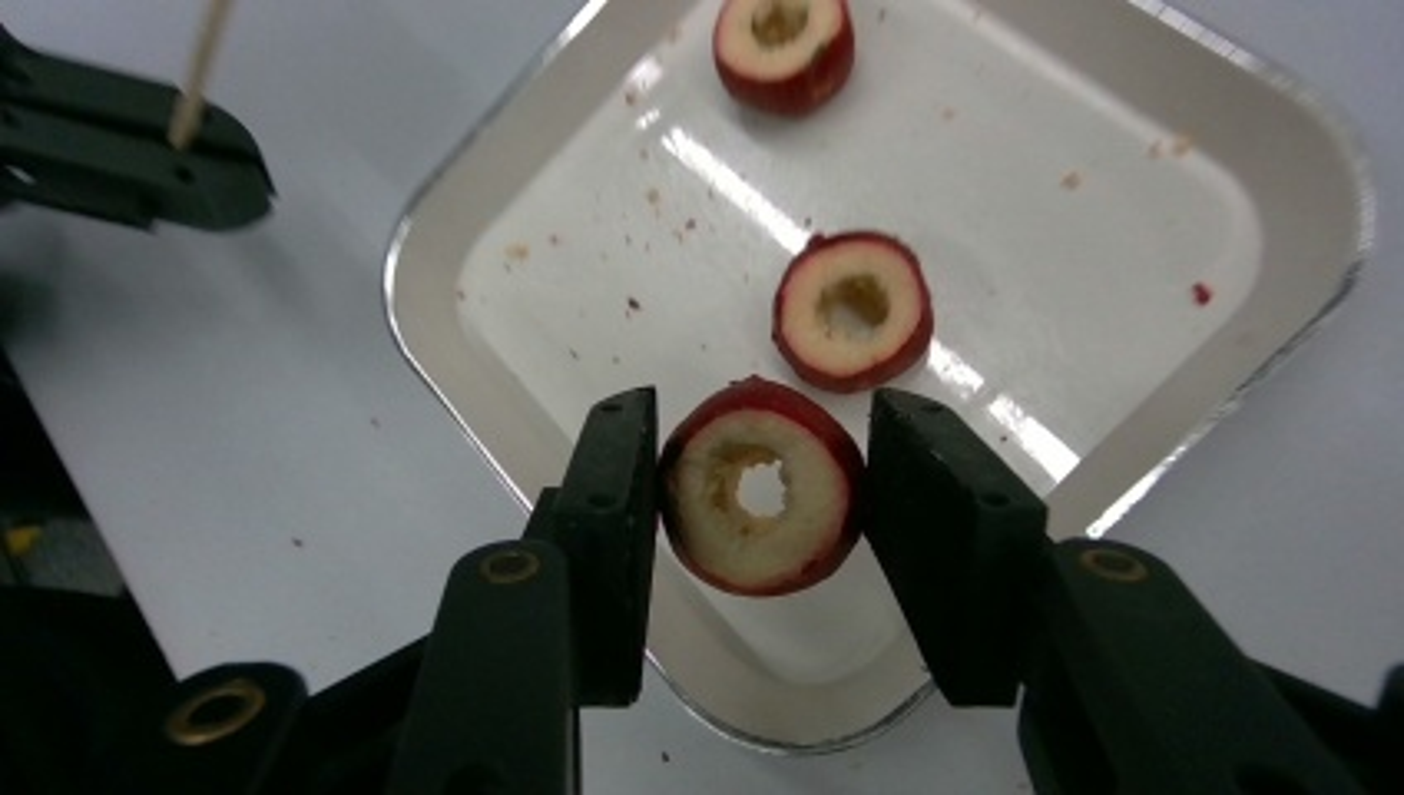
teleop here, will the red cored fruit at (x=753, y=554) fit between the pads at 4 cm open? Yep.
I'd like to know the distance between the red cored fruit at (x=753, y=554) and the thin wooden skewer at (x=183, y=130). 13.2 cm.
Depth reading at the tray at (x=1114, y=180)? 14.0 cm.
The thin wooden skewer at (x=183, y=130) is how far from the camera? 13.4 cm.
